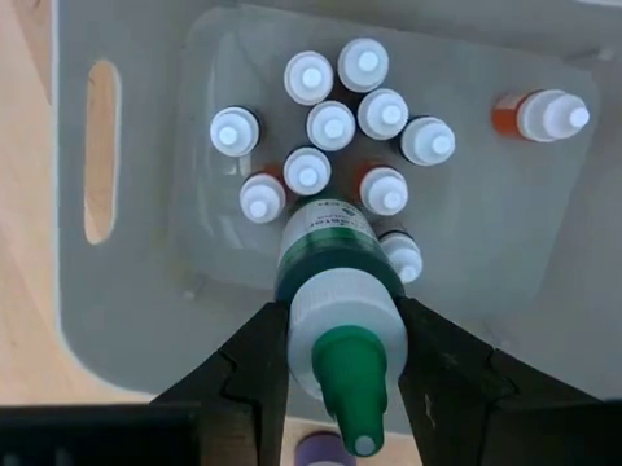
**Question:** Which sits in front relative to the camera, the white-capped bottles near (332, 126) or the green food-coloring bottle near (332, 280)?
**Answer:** The green food-coloring bottle.

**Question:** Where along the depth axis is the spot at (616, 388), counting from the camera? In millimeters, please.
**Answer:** Approximately 148 mm.

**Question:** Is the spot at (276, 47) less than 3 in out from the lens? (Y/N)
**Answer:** N.

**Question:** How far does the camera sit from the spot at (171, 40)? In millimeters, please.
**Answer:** Approximately 173 mm.

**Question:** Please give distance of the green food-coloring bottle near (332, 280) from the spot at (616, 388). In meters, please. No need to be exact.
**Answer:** Approximately 0.12 m.

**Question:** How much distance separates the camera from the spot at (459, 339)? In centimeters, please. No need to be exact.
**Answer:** Approximately 8 cm.

